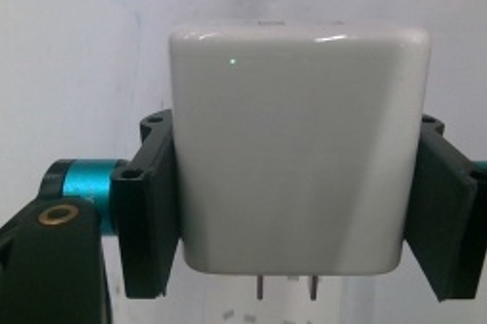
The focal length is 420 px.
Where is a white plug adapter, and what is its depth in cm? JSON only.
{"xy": [298, 94], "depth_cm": 7.5}
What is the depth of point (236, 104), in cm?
7.7
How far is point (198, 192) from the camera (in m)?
0.085
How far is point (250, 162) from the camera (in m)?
0.080
